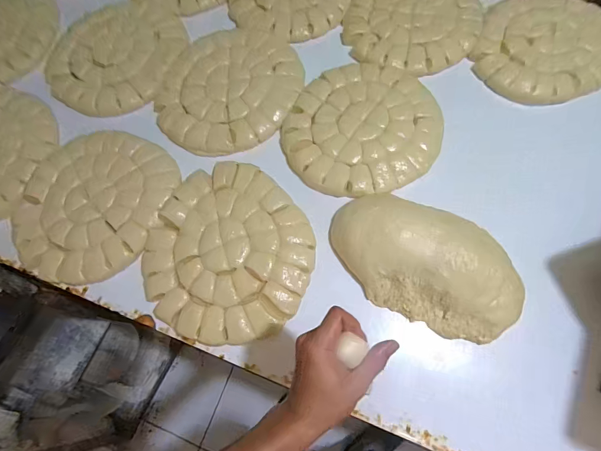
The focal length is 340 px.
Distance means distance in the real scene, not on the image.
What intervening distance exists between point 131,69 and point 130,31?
106 millimetres

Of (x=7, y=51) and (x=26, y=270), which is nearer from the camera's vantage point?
(x=26, y=270)

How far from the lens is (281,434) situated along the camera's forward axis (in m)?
0.330

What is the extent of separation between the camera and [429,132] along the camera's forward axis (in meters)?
0.681

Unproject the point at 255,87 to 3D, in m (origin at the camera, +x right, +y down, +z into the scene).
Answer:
(-0.096, -0.293, 0.717)

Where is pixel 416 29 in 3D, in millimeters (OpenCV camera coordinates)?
(258, -434, 750)

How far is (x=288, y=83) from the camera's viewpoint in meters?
0.725

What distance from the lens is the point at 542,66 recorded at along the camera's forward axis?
2.347ft

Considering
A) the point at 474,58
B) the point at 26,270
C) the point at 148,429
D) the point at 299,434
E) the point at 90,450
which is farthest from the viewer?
the point at 148,429

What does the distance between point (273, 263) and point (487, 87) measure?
59.7 cm

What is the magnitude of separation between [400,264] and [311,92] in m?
0.405

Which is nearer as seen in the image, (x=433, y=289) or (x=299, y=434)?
(x=299, y=434)

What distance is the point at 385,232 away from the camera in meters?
0.577

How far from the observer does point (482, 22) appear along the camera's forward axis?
763 millimetres

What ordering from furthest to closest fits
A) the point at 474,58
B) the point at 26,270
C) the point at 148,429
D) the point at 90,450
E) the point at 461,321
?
the point at 148,429, the point at 90,450, the point at 474,58, the point at 26,270, the point at 461,321

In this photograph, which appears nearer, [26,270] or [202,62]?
[26,270]

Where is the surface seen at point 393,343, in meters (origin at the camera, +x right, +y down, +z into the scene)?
(0.100, 0.127, 0.364)

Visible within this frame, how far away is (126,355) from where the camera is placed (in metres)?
1.305

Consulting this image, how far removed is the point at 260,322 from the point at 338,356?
24.9cm

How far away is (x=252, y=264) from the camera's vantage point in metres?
0.600

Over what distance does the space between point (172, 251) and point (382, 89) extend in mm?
531

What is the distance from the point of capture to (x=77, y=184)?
25.73 inches

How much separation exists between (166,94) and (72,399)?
1.123 m
